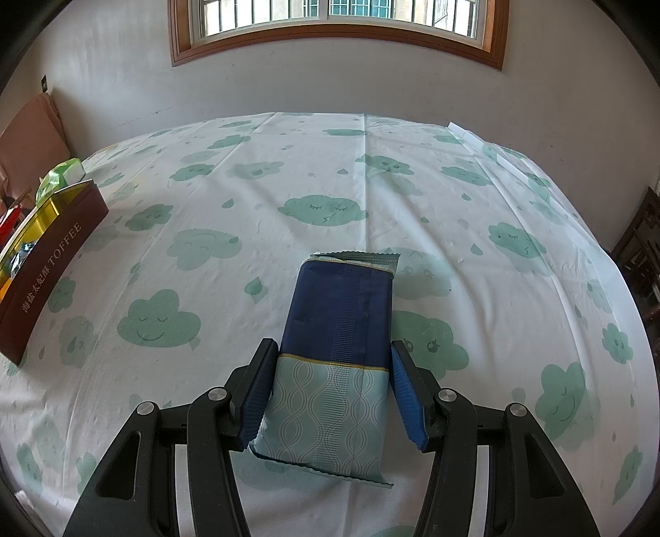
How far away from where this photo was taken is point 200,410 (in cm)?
6.4

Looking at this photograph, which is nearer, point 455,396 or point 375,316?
point 455,396

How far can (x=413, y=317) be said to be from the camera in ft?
0.471

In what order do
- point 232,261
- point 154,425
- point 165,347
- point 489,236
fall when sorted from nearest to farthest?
point 154,425 → point 165,347 → point 232,261 → point 489,236

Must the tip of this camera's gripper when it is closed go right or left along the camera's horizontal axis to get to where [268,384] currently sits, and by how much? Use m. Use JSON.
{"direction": "left", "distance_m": 0.027}

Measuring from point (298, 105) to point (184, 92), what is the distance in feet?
2.133

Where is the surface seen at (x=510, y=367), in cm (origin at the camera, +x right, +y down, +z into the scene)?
(10.9, 5.3, 11.9)

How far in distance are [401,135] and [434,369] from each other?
1.203 feet

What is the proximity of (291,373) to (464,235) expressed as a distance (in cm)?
17.6

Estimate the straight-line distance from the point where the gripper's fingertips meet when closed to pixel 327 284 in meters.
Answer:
0.035

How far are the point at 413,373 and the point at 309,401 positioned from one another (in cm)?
4.2

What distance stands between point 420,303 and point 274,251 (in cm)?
10.5

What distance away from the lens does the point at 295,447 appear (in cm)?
8.3

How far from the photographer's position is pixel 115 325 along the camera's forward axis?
0.430 feet

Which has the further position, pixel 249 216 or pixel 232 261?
pixel 249 216

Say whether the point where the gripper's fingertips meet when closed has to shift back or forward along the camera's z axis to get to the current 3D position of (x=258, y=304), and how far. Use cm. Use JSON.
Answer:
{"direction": "forward", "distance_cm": 1.9}

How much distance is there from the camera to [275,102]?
0.943 meters

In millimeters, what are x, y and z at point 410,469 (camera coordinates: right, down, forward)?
(37, 88, 89)

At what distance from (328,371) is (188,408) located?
0.193 feet

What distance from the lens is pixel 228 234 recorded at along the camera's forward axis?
0.618 ft

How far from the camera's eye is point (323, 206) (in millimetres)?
211

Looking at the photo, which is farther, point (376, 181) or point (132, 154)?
point (132, 154)

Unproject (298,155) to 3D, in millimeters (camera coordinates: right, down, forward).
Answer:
(-39, -152, 283)

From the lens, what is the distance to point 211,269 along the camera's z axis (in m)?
0.165

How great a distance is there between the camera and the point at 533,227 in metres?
0.211

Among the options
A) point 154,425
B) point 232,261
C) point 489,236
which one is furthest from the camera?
point 489,236

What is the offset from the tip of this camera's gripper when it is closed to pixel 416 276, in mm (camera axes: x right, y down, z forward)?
(56, -39, 34)
